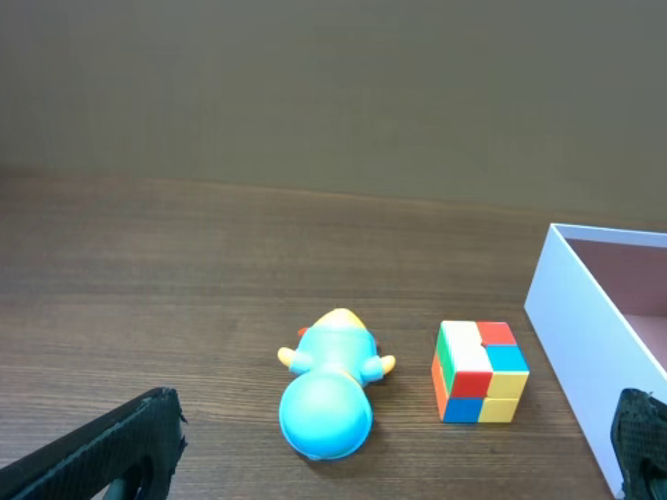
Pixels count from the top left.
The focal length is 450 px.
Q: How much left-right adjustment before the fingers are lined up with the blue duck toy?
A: 4.1 centimetres to the left
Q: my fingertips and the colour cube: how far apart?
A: about 19.8 centimetres
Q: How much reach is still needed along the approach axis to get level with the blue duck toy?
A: about 11.6 centimetres
